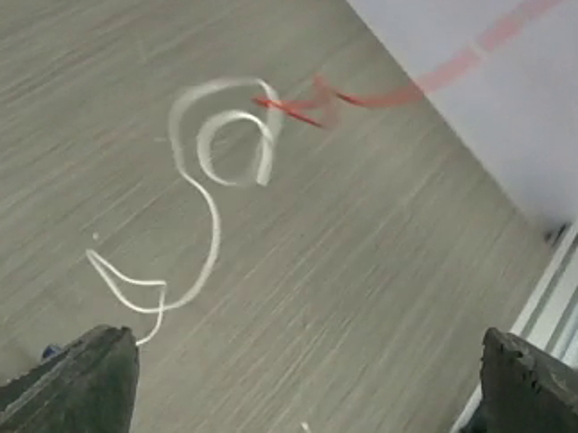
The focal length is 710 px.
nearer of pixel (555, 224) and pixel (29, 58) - Pixel (29, 58).
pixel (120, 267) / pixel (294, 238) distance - 0.14 metres.
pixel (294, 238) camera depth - 0.55 metres.
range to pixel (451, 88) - 0.73 metres.
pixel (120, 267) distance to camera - 0.47 metres.
